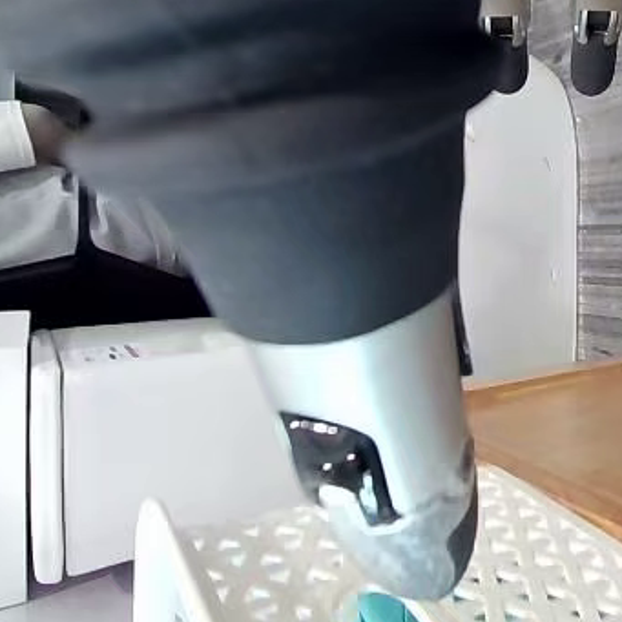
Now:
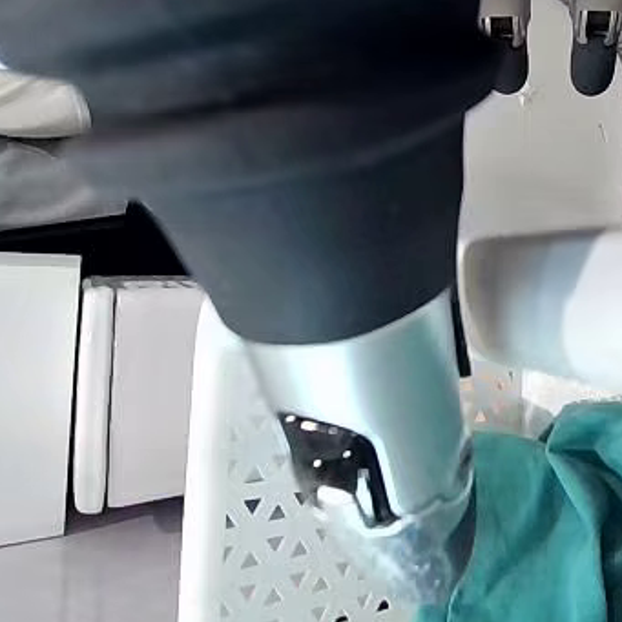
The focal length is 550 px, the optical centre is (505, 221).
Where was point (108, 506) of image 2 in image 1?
[67, 575]
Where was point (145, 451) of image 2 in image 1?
[100, 521]
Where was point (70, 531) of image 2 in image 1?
[32, 599]
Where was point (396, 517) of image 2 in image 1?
on the gripper
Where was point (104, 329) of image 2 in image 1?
[53, 403]
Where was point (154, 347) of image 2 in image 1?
[104, 420]
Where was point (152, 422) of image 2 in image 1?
[105, 492]
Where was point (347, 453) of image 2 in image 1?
on the gripper
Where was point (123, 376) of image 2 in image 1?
[74, 450]
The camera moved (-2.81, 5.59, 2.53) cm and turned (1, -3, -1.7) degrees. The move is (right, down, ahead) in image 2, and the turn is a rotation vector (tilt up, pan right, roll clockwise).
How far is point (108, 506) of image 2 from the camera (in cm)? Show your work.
In image 1: (67, 575)
Lens distortion: too large to triangulate
Depth by eye ~ 38.8 cm
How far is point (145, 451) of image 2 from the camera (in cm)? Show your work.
In image 1: (100, 521)
Lens distortion: small
Without the rotation = (100, 521) rotated by (-1, 3, 1.7) degrees = (131, 511)
Disparity in y = 511 - 451 = 60 px
Pixels from centre = 511 - 221 = 290 px
Depth = (focal length * move down - pixels from centre * move ahead) / disparity = (550 * 5.59 - 290 * 2.53) / 60 = (3074.5 - 733.7) / 60 = 2340.8 / 60 = 39.0 cm
